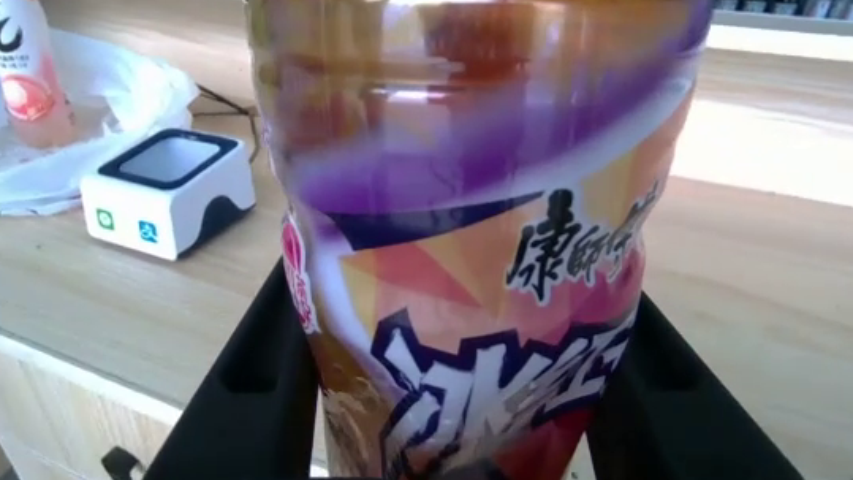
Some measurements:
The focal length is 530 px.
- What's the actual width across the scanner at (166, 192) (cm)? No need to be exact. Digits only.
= 14
